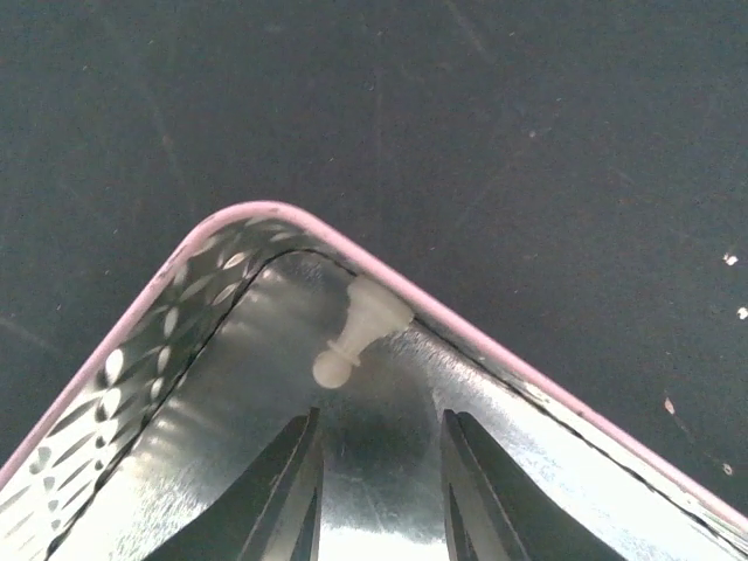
Question: How far left or right should I steer the arm to line up with the white pawn?
Answer: left: 0.1 cm

Question: How much approach distance remains between the fingertips and the white pawn?
Answer: 1.9 cm

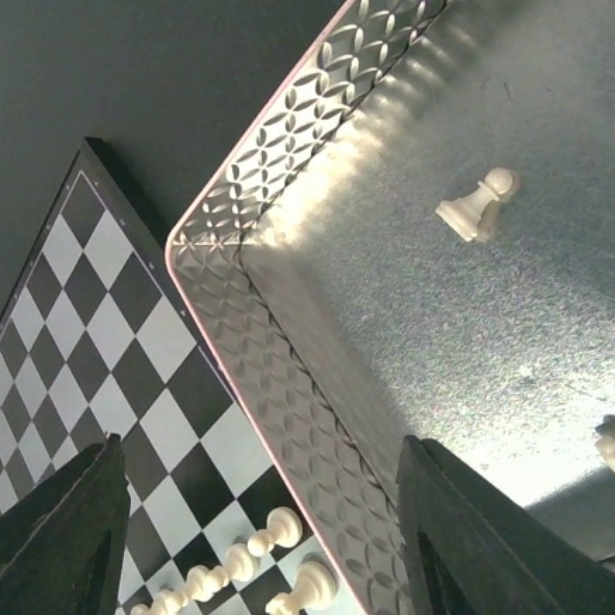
Question: How far left or right should I steer the arm to line up with the pawn at (284, 527)?
Answer: right: 1.1 cm

Question: How much approach distance remains between the fingertips and the tray at (359, 327)?
A. 7.5 cm B. 11.5 cm
Answer: B

